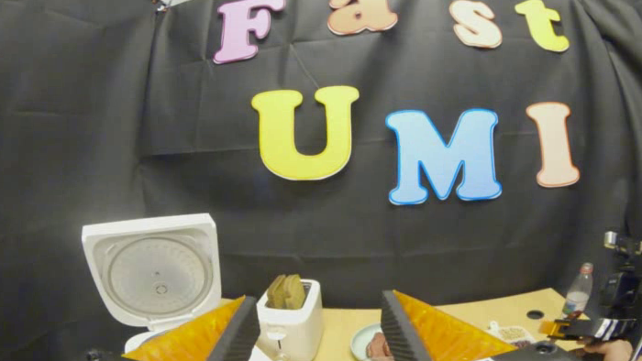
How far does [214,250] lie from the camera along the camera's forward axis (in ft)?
1.75

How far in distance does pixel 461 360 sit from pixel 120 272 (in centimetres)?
53.9

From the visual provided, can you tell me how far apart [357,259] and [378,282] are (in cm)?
12.1

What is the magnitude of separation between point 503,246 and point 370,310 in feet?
1.65

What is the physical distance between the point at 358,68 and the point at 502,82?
48.0cm

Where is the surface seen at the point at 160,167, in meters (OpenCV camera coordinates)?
(-0.620, -0.054, 1.006)

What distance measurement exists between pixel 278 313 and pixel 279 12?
112.7 centimetres

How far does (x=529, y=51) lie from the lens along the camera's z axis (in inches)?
28.04

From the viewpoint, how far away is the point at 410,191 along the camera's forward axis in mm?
872

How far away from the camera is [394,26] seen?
0.83 metres

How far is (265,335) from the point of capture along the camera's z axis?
57.3 cm

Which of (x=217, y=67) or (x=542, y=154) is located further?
(x=217, y=67)

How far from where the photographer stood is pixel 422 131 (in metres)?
0.84

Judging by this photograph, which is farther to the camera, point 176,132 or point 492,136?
point 176,132

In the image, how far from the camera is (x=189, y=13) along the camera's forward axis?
1.01 meters

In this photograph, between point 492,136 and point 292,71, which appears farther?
point 292,71

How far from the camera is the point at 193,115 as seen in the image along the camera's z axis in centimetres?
99.3

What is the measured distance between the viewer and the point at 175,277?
1.631 ft

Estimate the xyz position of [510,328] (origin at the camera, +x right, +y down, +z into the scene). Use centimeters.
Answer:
(52.6, 46.9, 58.6)

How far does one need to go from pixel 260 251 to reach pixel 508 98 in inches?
39.66

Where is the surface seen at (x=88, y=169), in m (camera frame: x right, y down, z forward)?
(-0.805, -0.034, 0.782)
